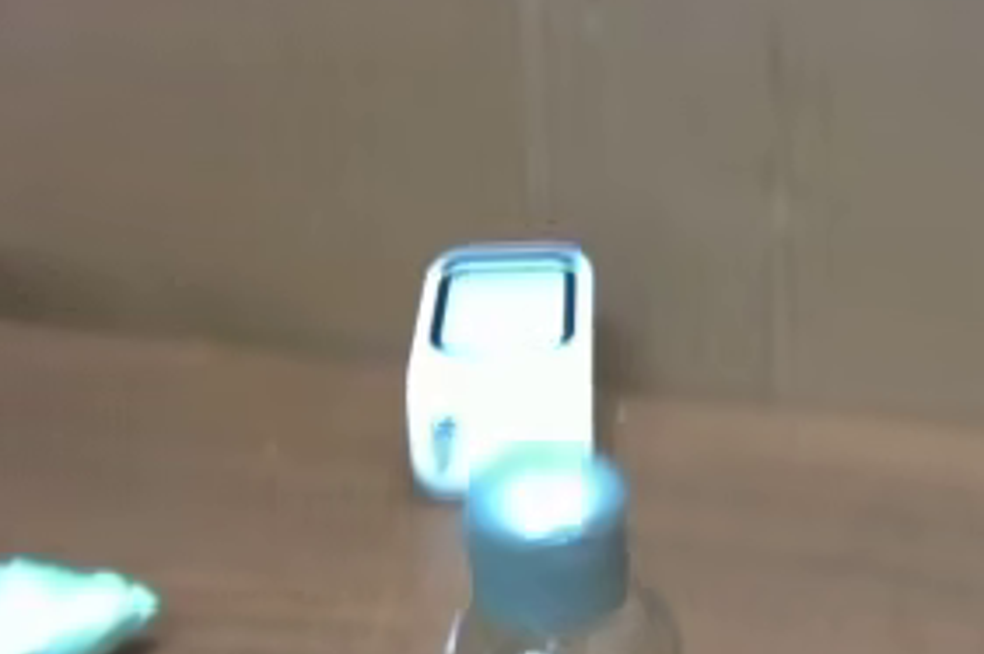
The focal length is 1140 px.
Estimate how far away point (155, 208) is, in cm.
77.7
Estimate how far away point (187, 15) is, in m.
0.700
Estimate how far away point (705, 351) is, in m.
0.660
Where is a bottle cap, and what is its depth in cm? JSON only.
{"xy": [548, 501], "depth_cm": 20.8}
